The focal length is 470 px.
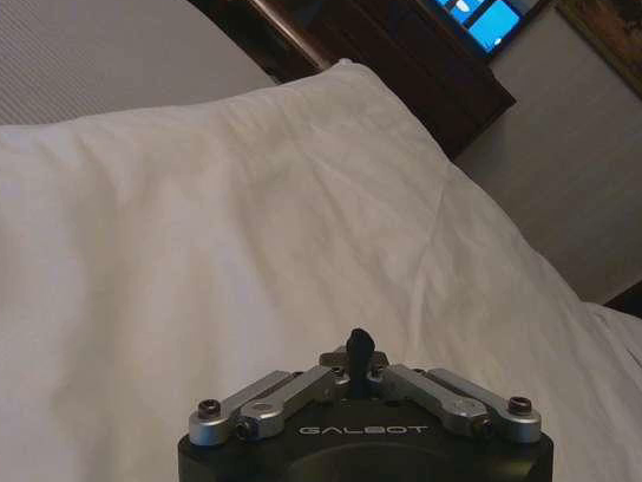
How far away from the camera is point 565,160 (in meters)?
3.017

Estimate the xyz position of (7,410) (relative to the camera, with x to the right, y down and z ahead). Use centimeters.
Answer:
(-11.0, 5.9, 16.1)

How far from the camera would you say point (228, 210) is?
334mm

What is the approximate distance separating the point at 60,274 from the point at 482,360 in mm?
399

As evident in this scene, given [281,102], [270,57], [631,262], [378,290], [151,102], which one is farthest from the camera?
[631,262]

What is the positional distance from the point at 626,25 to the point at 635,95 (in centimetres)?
40.4

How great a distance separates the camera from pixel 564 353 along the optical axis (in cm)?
71.1

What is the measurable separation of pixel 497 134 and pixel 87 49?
2.821 m

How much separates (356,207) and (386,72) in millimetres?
2319

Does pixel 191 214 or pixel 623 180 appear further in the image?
pixel 623 180

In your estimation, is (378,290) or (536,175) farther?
(536,175)

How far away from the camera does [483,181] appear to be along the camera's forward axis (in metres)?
3.180

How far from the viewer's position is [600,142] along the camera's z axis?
2.935 metres

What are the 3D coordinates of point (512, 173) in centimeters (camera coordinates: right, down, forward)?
(129.1, -45.4, 312.8)

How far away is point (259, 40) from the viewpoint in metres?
2.802

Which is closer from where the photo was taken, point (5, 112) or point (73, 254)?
point (73, 254)

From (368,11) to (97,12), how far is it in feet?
6.613

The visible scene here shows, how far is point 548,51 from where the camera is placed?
2.834 meters

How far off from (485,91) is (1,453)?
2737mm

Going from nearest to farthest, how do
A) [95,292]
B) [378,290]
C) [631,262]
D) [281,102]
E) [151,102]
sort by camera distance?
[95,292] < [378,290] < [281,102] < [151,102] < [631,262]

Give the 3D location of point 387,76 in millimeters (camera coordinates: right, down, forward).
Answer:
(377, -924, 2642)

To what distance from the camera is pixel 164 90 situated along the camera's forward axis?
0.812m

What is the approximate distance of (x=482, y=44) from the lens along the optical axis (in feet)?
9.474
